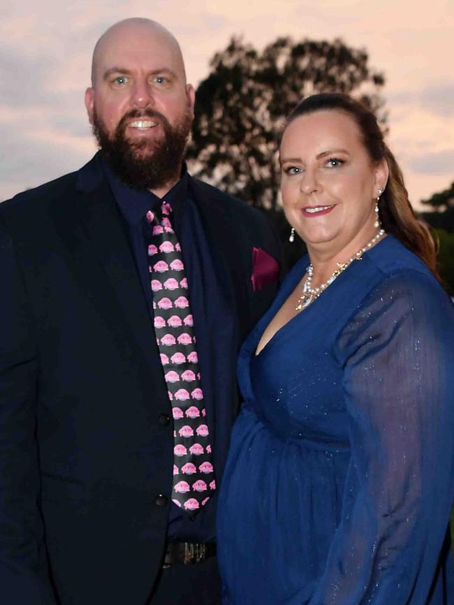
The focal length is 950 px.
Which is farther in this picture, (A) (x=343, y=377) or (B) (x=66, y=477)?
(B) (x=66, y=477)

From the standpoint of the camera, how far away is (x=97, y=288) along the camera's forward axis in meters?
3.28

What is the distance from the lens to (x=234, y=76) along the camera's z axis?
120 ft

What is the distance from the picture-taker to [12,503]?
10.5ft

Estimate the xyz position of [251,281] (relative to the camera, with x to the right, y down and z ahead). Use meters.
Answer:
(0.10, -0.08, 3.69)

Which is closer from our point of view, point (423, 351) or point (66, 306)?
point (423, 351)

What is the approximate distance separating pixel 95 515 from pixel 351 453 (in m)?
1.04

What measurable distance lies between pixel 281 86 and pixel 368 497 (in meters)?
35.0

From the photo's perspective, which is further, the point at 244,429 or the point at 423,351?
the point at 244,429

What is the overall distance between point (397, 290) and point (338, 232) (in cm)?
44

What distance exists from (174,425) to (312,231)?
2.70 ft

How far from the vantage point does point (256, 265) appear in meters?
3.76

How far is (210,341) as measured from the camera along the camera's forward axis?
3.43 m

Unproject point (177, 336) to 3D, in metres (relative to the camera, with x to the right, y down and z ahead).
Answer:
(-0.18, 0.12, 3.34)

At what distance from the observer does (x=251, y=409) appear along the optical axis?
3201 millimetres

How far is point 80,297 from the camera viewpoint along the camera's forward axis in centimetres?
325

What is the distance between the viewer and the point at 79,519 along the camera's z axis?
328 centimetres

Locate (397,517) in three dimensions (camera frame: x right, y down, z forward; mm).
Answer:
(467, 587, 2604)

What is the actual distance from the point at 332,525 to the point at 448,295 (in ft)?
2.48

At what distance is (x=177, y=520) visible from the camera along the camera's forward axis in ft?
10.8

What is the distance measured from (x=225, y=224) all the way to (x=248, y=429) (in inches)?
37.7
